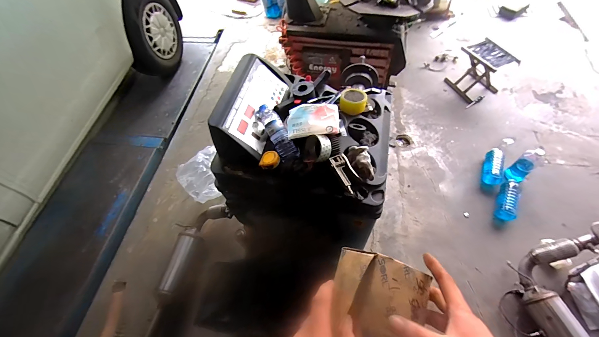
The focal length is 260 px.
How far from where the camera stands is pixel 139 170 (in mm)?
1833

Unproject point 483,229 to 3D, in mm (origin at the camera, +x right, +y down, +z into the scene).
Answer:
(968, 320, 1387)

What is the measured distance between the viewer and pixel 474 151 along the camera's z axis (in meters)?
1.65

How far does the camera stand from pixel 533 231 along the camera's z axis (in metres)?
1.32

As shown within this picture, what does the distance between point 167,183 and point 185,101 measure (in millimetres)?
835

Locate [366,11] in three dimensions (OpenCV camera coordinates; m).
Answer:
(0.399, -0.942, 1.583)

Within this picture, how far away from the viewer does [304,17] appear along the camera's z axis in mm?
1859

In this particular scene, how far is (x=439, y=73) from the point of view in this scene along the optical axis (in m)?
2.11

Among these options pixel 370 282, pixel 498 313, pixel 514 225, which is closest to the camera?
pixel 370 282

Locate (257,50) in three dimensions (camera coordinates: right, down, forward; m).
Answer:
(-0.398, -1.122, 2.515)

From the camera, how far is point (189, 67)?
246.9cm

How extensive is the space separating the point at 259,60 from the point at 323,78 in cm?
24.3

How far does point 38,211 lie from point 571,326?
2475 millimetres

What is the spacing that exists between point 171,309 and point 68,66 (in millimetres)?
1496

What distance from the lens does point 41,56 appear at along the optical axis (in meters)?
1.40

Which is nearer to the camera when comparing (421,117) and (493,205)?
(493,205)

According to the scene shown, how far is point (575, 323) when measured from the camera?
1.02 m

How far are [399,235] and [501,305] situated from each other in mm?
503

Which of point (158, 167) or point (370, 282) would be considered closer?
point (370, 282)

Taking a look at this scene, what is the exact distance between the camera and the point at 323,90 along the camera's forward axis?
100.0 centimetres

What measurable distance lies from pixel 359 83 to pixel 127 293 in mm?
1496

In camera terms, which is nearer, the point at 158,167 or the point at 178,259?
the point at 178,259

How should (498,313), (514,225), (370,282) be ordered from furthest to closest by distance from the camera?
(514,225) → (498,313) → (370,282)
